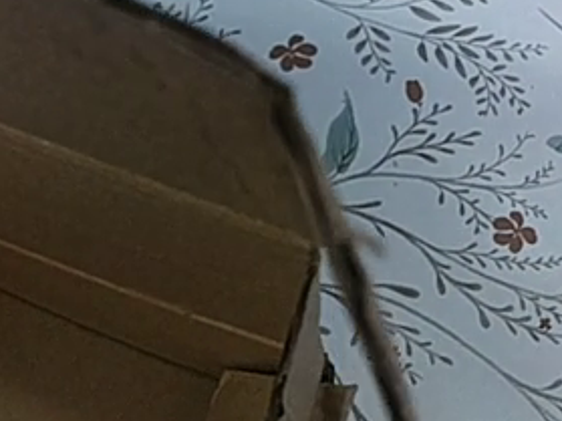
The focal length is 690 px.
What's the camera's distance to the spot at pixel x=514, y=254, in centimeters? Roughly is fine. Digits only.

21

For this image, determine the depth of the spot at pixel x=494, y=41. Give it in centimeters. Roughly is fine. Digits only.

24

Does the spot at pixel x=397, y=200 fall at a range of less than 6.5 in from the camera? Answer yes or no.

no

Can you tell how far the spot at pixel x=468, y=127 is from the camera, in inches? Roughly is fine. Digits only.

9

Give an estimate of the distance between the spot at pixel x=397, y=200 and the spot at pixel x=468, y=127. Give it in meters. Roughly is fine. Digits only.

0.04

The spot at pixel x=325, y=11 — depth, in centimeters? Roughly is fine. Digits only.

26

